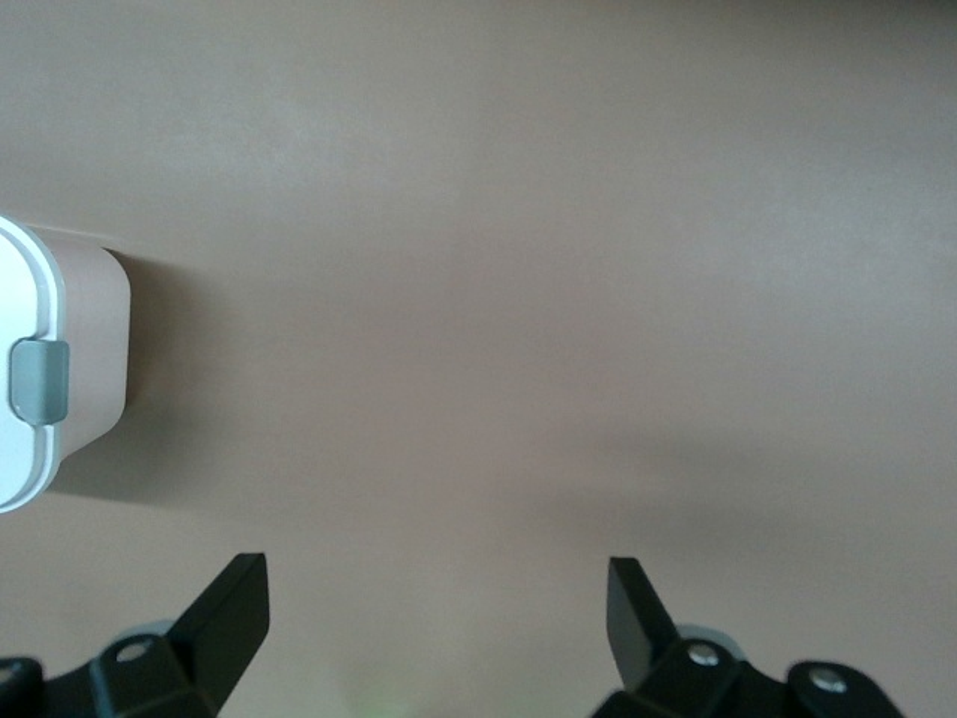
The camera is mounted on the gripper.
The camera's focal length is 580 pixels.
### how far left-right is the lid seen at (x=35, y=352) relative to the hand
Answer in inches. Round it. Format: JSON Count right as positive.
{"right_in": -13}

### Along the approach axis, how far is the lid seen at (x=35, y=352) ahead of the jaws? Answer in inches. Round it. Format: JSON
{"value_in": 11}

